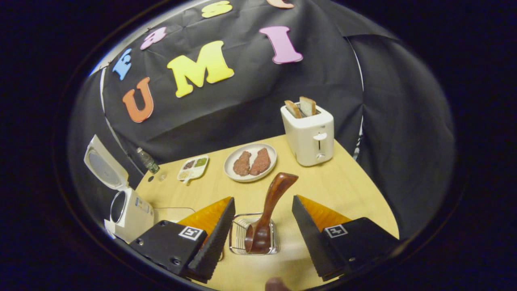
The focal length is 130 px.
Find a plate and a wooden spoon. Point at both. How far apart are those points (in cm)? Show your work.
Plate: at (252, 148), depth ~ 55.2 cm
Wooden spoon: at (257, 241), depth ~ 15.3 cm
Difference across the image ~ 16.6 cm
Depth difference = 55.2 - 15.3 = 39.9 cm
Straight-line distance = sqrt(difference across the image**2 + depth difference**2) = sqrt(16.6**2 + 39.9**2) = 43.2 cm
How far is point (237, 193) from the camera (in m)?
0.372
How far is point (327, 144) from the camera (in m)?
0.327
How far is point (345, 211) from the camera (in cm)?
21.7
